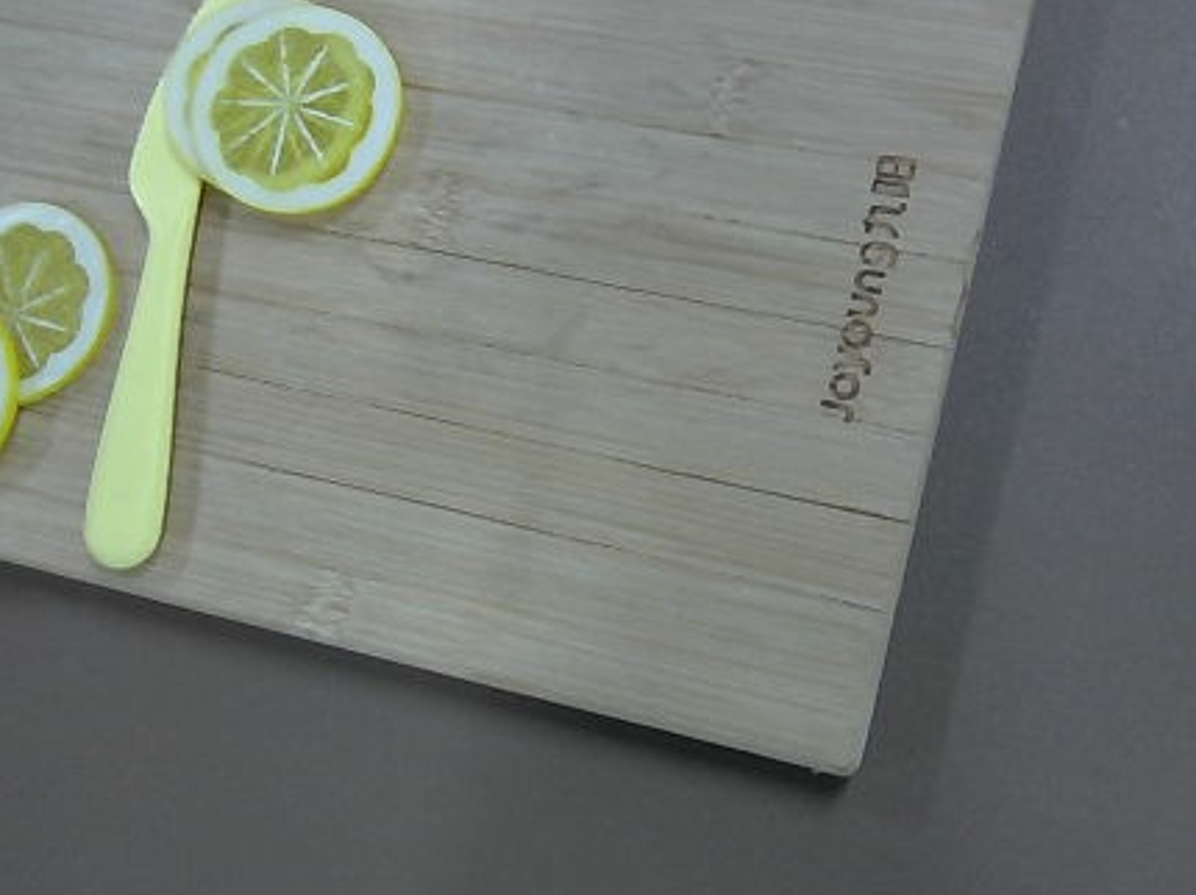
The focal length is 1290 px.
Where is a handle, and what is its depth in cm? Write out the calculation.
Location: (129, 482)
Endpoints: (119, 569), (157, 226)
Size in the image = sqrt((157 - 119)^2 + (569 - 226)^2) = 345 px
True size: about 9.6 cm
Distance from the camera = focal length * true size / size in the image = 1290 * 9.6 / 345 = 35.9 cm
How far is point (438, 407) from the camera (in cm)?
34.1
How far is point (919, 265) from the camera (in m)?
0.323
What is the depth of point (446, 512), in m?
0.337
